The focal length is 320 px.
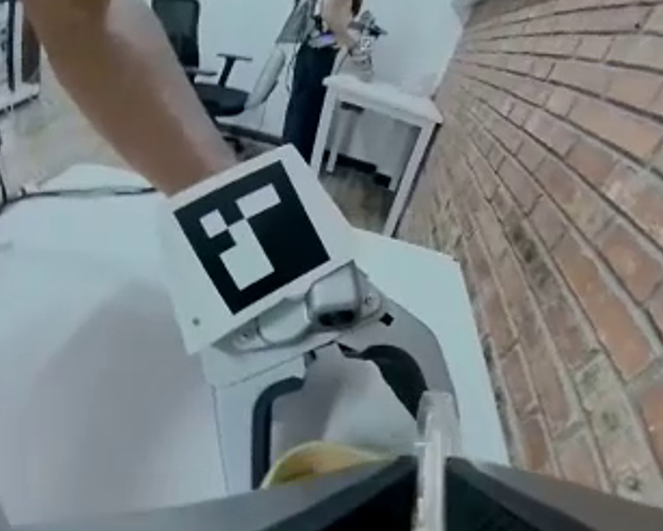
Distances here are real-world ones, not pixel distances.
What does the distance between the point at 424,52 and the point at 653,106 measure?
87.55 inches

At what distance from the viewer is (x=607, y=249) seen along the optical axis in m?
0.298

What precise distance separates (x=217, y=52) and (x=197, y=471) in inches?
113.61

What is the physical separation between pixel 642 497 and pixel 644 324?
0.168m

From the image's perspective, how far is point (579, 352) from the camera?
0.977 feet

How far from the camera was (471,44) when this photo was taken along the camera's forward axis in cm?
145.9

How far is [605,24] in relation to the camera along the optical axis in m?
0.383

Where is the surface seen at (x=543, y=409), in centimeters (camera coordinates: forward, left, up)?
(32.9, -26.0, -18.3)

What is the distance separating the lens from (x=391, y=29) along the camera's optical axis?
2066mm

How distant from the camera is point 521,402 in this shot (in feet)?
1.235

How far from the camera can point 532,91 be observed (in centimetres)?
62.0

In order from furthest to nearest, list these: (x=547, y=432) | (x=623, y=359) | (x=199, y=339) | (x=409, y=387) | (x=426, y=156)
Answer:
(x=426, y=156)
(x=547, y=432)
(x=623, y=359)
(x=409, y=387)
(x=199, y=339)

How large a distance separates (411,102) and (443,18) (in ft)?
2.535

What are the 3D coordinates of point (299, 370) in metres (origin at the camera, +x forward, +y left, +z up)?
(0.176, 0.019, -0.056)

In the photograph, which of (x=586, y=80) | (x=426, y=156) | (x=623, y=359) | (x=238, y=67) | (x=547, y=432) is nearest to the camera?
(x=623, y=359)

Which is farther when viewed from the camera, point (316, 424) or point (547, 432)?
point (547, 432)

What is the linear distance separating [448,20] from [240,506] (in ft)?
8.602

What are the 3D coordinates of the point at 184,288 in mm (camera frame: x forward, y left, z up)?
(143, 63, -9)

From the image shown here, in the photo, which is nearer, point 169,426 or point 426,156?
point 169,426

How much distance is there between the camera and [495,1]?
1.212m

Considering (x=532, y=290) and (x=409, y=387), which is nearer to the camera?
(x=409, y=387)

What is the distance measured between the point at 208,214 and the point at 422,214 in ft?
4.421

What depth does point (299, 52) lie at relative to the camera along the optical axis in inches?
78.86
